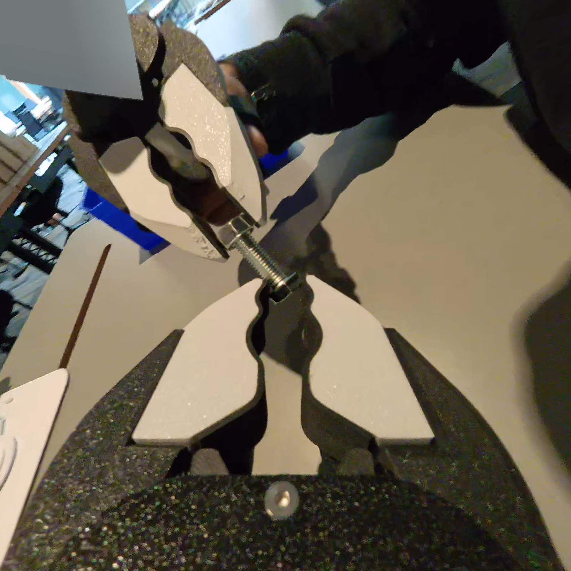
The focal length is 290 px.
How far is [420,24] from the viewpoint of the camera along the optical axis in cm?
25.9

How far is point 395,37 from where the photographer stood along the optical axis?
0.26m

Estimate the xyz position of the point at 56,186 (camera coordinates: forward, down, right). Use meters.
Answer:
(2.393, -0.790, -1.862)

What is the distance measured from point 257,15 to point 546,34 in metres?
1.51

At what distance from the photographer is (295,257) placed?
300 mm

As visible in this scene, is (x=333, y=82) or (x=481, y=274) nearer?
(x=481, y=274)

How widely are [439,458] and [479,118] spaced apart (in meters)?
0.35

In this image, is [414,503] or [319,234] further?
[319,234]

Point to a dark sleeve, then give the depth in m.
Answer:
(369, 60), 0.264 m

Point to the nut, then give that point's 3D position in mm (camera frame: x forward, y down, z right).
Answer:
(237,228), at (131, -25, -22)

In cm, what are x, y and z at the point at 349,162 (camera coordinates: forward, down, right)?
(35.4, -14.3, 7.6)

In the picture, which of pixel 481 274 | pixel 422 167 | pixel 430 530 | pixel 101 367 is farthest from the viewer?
pixel 101 367

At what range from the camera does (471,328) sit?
0.19 metres

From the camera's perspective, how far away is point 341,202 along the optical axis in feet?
1.04

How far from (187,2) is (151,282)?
6252 millimetres

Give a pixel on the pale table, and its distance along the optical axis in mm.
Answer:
(424,260), 232 mm

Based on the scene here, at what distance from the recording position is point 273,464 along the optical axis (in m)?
0.19

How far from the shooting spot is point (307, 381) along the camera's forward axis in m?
0.08

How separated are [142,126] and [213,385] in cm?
16.1

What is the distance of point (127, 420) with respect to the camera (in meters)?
0.06
